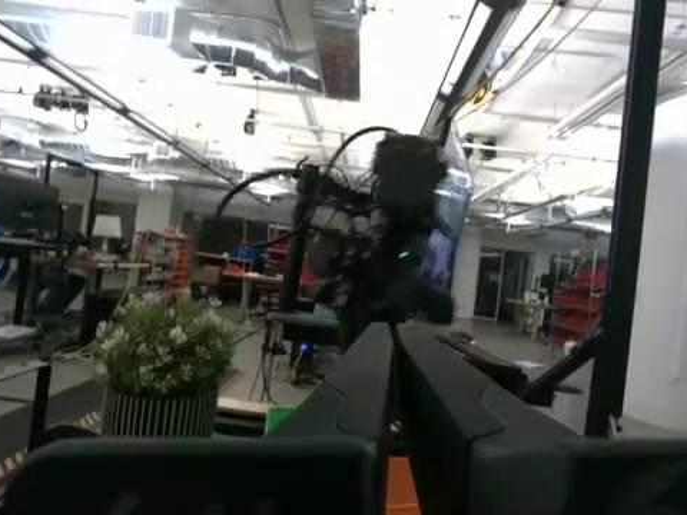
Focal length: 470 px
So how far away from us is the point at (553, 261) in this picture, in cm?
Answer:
The depth is 462 centimeters.
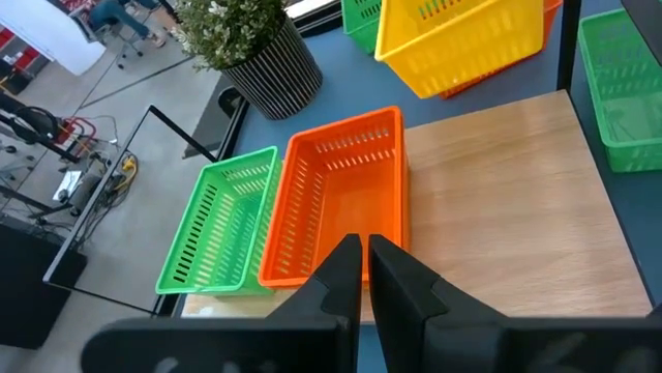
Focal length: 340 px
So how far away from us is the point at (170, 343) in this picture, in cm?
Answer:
The depth is 3 centimeters.
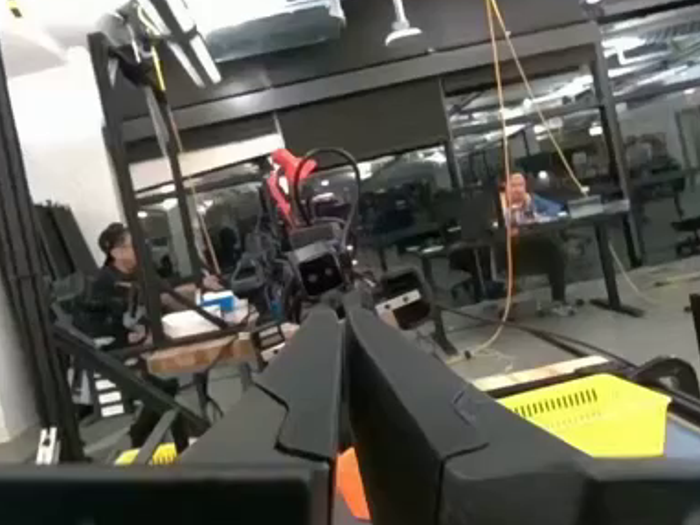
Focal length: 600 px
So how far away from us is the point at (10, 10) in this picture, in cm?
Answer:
The depth is 334 centimeters.
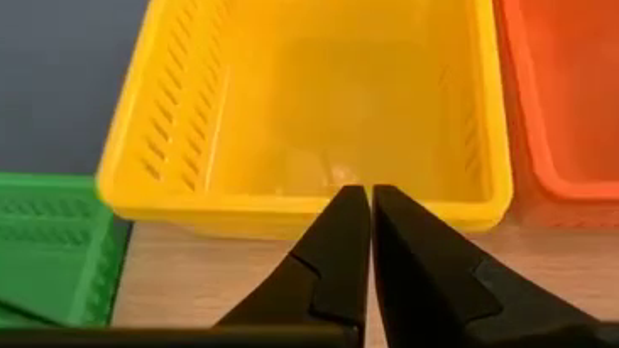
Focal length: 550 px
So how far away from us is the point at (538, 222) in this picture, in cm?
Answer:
The depth is 19 centimeters.
